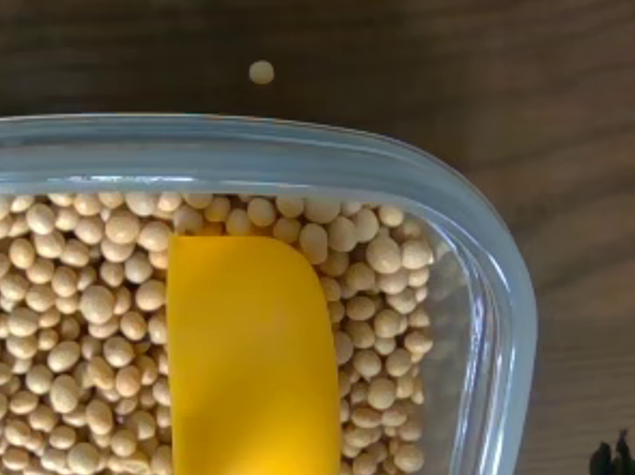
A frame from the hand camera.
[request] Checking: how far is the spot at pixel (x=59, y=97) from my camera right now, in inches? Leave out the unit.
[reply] 7
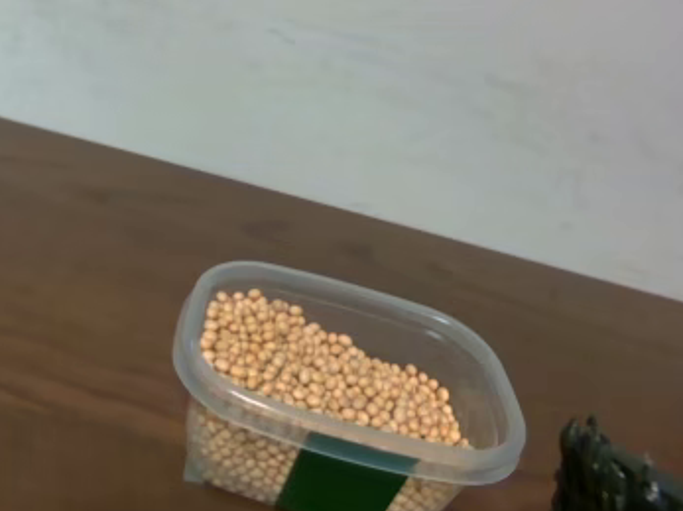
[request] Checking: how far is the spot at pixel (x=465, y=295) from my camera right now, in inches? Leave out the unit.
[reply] 21
